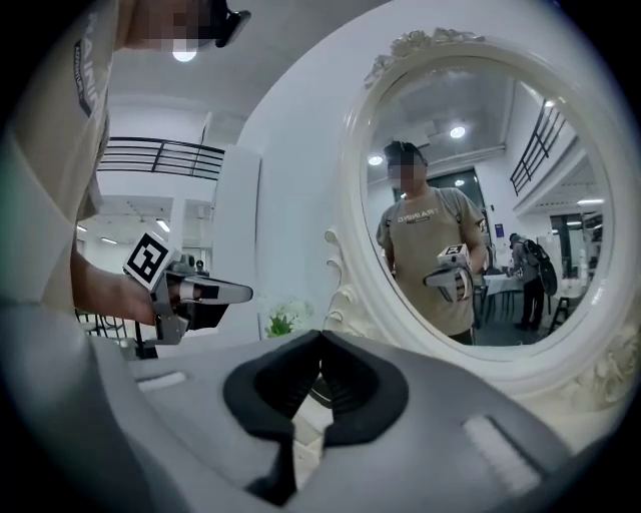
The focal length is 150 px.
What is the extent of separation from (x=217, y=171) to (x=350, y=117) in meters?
3.71

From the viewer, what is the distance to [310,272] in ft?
1.47

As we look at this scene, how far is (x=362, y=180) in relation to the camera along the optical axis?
0.31 meters

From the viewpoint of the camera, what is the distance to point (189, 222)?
2.95 meters

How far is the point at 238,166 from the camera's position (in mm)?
864

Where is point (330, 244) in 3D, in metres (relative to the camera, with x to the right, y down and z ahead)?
(0.024, -0.030, 0.371)

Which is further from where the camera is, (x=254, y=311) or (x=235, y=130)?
(x=235, y=130)

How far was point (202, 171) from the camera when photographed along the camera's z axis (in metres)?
2.49

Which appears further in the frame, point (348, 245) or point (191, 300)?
point (348, 245)

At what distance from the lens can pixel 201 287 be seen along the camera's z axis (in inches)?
7.08

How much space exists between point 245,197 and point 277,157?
0.34 metres

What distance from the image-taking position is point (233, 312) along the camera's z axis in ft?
2.62

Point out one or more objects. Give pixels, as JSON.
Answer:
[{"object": "mirror", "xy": [471, 201]}]

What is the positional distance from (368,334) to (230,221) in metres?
0.92

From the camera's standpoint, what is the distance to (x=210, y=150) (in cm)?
256.5

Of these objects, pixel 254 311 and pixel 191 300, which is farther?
pixel 254 311

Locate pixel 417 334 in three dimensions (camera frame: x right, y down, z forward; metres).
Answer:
(0.145, 0.115, 0.190)

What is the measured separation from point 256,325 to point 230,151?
3.871ft
